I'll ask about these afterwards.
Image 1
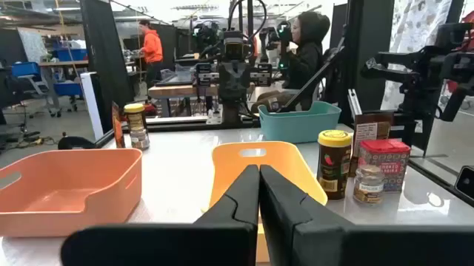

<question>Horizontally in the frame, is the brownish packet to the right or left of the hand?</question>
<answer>Right</answer>
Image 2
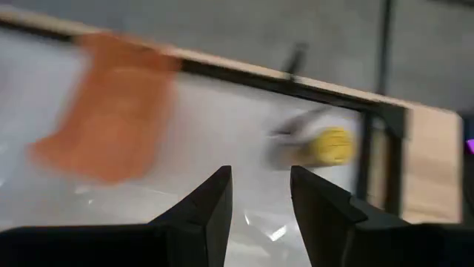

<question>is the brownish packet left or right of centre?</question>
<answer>Left</answer>
